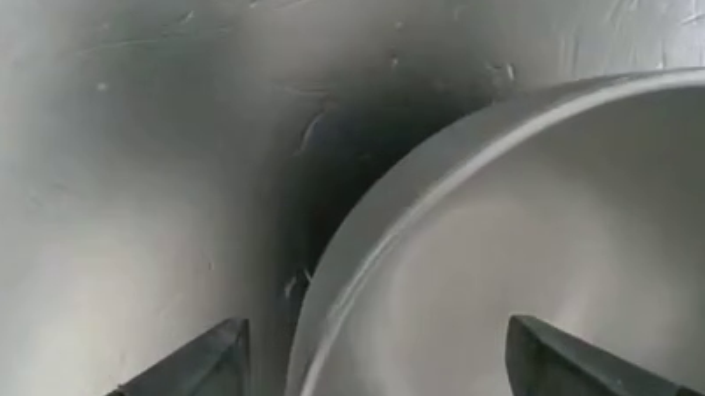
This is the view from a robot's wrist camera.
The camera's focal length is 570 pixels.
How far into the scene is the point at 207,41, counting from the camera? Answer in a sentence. From the lens, the point at 207,41 is about 6.2 inches away.
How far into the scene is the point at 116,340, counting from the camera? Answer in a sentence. From the lens, the point at 116,340 is about 6.9 inches away.
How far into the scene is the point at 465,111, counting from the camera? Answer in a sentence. From the lens, the point at 465,111 is about 7.2 inches away.
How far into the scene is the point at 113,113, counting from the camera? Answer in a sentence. From the lens, the point at 113,113 is about 6.1 inches away.
